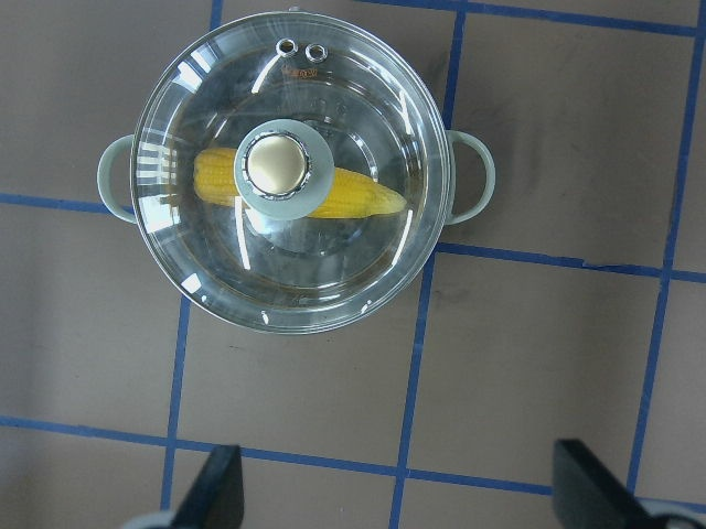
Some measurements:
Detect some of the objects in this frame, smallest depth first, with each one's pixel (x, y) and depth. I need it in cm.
- glass pot lid: [290, 171]; 32.3 cm
- yellow corn cob: [352, 194]; 42.7 cm

